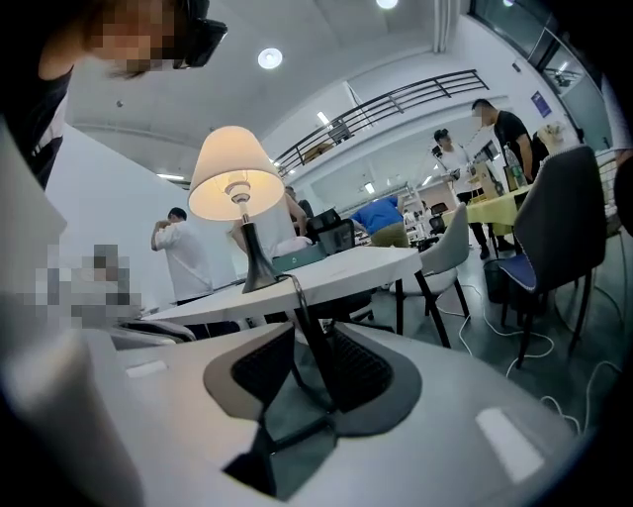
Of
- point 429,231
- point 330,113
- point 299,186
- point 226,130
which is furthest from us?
point 330,113

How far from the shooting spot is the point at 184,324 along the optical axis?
0.574ft

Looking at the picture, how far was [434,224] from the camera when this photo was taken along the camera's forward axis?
228.1 centimetres

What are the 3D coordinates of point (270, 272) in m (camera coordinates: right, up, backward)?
(-0.079, -0.038, -0.273)

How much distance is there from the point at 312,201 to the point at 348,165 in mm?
1138

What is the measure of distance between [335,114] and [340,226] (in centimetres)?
524.5

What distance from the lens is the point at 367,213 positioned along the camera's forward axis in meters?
1.576

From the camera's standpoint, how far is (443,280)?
62.9 cm

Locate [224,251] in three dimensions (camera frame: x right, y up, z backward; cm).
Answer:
(-146.8, 2.0, -227.3)

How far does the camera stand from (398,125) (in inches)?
83.32

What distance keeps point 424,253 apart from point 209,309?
2.499 ft

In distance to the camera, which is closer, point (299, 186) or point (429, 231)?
point (429, 231)

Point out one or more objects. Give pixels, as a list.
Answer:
- cord [303,305]

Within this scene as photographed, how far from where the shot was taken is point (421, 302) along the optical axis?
1224mm

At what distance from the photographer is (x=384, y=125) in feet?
7.305

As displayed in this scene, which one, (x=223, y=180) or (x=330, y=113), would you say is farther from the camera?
(x=330, y=113)

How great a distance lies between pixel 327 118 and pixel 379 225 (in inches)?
199.88

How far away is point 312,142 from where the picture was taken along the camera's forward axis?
332.1cm
